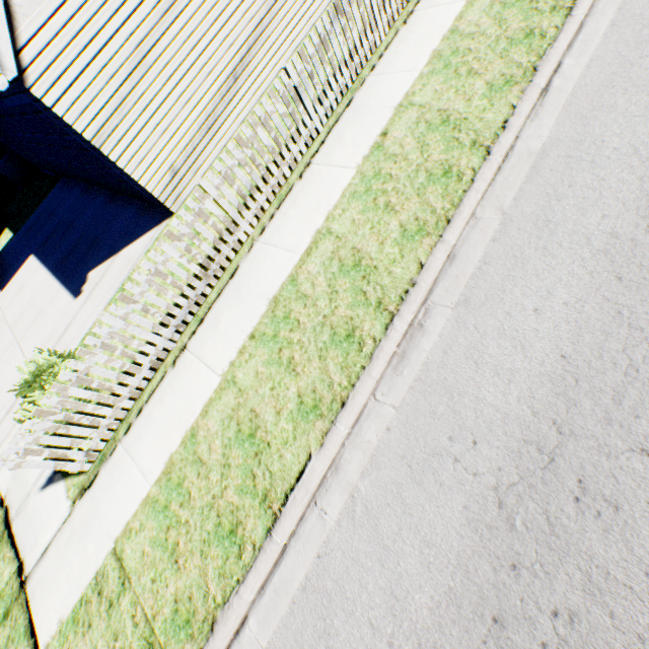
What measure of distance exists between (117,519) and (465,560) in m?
4.59

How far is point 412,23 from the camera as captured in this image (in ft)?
21.2

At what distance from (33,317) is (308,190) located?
8696 mm

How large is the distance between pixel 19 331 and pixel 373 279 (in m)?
10.3

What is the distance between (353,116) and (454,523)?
653 centimetres

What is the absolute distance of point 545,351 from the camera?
3.20 metres

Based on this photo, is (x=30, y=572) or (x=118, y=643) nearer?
(x=118, y=643)

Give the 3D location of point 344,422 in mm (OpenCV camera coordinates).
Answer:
(225, 1115, 3697)

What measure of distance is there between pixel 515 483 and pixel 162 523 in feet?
13.8

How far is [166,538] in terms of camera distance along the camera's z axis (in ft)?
13.5

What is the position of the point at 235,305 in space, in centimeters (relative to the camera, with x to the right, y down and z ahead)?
(-146, -31, 534)

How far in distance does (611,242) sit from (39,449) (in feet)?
25.2

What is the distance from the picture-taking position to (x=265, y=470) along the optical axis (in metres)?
3.89

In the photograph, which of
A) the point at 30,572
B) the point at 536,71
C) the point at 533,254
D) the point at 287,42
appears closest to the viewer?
the point at 533,254

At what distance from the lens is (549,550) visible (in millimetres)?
2609

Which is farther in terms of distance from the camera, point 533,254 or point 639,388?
point 533,254

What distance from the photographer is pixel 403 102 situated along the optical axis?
557cm

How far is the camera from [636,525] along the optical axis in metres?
2.45

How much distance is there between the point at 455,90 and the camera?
5.11m

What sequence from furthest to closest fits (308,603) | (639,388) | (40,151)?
(40,151)
(308,603)
(639,388)

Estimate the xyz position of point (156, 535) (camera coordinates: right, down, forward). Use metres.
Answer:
(-2.16, 2.73, 4.18)

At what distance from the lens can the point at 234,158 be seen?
534 centimetres

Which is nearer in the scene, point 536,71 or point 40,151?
point 536,71
